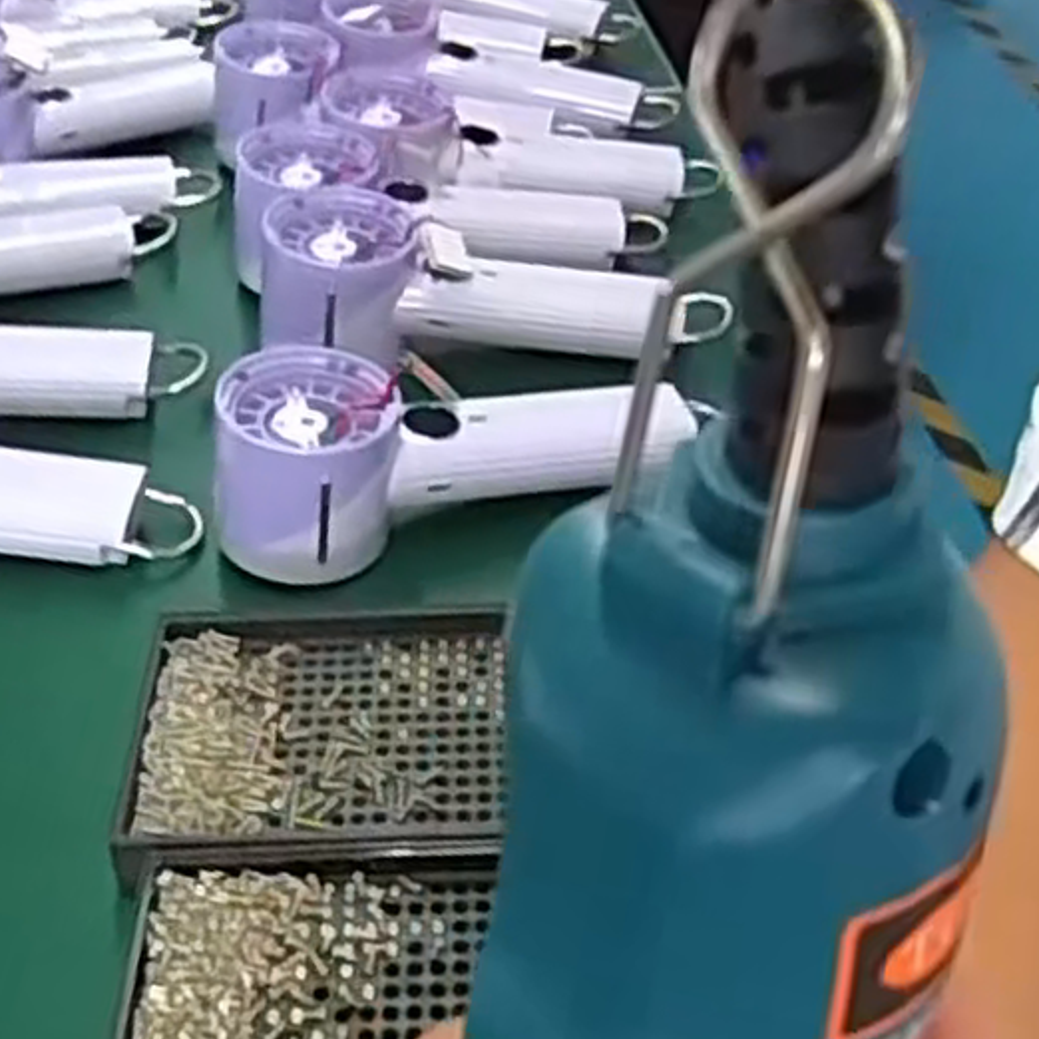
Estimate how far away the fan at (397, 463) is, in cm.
50.1
